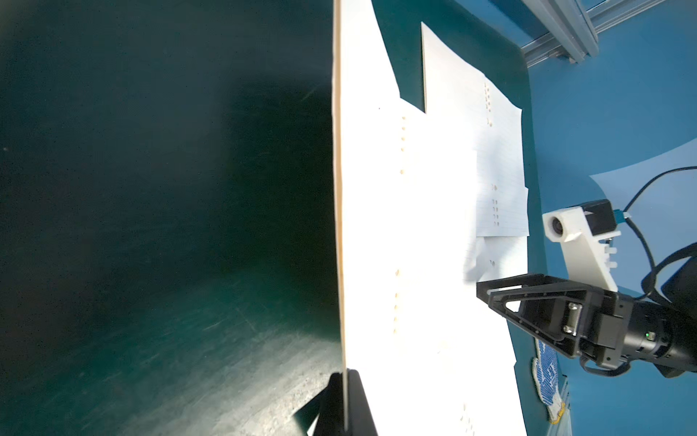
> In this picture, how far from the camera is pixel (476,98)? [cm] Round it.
I'd say 32 cm.
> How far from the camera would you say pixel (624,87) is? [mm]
Somewhere near 440 mm.
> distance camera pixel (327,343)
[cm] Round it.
Close to 16 cm.
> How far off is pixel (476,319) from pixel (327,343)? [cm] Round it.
Around 22 cm, point to point.
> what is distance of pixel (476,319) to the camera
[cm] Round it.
30 cm or so.
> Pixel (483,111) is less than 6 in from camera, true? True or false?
False.
